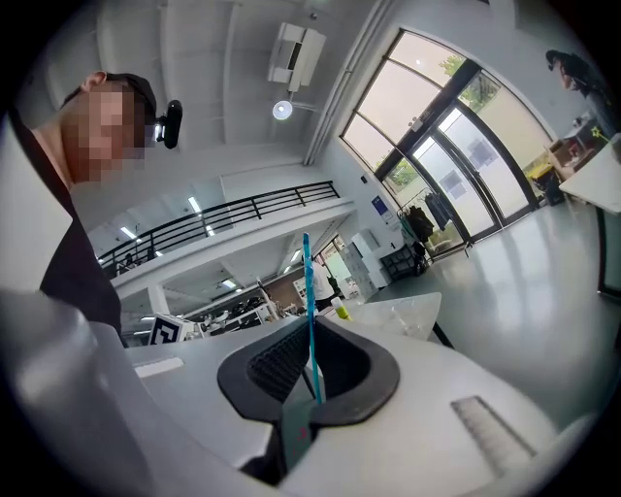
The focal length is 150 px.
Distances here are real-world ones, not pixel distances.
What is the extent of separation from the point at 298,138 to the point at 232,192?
3.262 metres

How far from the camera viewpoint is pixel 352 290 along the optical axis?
5514 millimetres

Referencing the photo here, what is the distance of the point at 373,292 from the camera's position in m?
4.162

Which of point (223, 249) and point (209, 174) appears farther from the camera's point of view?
point (209, 174)

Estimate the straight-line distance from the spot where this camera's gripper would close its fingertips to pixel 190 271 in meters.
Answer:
3.356

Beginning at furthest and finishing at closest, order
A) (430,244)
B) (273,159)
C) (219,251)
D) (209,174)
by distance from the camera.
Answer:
(273,159) → (209,174) → (430,244) → (219,251)

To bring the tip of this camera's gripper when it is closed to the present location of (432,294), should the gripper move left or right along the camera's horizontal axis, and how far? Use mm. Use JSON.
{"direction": "right", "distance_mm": 644}

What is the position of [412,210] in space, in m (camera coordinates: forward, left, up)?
(2.766, -2.141, 0.771)

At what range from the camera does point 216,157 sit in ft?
12.195

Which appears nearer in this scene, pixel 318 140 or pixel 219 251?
pixel 219 251

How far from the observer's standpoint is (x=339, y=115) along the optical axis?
3.335 metres

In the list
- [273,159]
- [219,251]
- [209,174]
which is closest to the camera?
[219,251]

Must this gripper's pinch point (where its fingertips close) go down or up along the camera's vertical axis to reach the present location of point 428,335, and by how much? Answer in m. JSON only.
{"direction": "down", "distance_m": 0.291}

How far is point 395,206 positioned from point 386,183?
26.95 inches

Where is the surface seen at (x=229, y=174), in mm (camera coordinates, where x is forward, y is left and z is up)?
(3750, 2466, 2118)

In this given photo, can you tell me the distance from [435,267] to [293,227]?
10.855 ft

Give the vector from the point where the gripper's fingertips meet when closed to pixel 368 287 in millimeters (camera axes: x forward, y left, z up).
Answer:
(4180, -1704, -1236)

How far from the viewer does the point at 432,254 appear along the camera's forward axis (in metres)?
3.015

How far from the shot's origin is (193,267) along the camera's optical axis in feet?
7.773

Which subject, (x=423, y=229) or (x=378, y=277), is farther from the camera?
(x=378, y=277)

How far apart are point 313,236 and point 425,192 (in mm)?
3942

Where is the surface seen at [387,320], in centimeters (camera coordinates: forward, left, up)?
(68.9, -39.8, -40.0)

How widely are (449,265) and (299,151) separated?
18.223 ft

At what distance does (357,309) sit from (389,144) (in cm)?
380.7

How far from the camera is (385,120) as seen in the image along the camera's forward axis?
2.710 metres

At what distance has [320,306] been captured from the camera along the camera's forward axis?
2.476 m

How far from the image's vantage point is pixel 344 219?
15.822 ft
